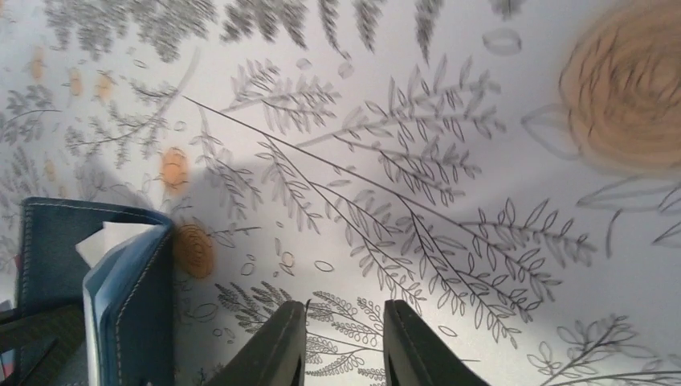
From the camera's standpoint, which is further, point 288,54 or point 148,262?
point 148,262

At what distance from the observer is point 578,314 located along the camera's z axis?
0.291ft

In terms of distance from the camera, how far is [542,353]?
0.310 ft

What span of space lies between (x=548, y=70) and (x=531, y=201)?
33 mm

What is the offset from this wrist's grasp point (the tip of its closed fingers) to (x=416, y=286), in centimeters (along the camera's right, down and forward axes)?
(2.2, -0.5, 1.5)

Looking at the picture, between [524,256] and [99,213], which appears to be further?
[99,213]

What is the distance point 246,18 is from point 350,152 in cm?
6.5

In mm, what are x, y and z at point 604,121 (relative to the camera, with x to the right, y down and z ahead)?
(62, -18, 80)

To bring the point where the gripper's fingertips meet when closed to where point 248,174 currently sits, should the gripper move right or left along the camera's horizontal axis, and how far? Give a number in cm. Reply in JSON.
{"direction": "left", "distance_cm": 3.9}

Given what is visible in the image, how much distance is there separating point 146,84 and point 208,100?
0.043 meters

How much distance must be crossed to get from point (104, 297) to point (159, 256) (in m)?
0.033

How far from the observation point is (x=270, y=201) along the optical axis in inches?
5.30

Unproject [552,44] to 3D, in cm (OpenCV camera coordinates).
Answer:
(5.1, -3.7, 8.3)

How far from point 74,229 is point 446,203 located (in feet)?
0.601

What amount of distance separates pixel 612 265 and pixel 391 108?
0.071 metres

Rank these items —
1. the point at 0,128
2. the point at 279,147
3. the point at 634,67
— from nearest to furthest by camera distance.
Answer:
the point at 634,67, the point at 279,147, the point at 0,128

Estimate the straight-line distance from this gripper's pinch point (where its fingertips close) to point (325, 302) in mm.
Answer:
35

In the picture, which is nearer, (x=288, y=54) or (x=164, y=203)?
(x=288, y=54)

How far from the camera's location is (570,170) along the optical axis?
0.085 meters

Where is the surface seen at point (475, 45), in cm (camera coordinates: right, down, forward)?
(3.6, -4.0, 9.2)

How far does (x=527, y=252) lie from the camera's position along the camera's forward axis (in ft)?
0.304

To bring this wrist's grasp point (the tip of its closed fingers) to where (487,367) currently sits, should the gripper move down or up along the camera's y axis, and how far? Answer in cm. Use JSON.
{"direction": "down", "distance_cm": 1.8}

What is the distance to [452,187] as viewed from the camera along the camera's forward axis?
100 millimetres

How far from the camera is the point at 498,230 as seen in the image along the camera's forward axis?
9.5 centimetres

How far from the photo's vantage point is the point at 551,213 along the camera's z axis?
89 millimetres

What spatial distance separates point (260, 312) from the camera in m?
0.147

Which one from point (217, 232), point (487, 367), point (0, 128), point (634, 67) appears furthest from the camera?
point (0, 128)
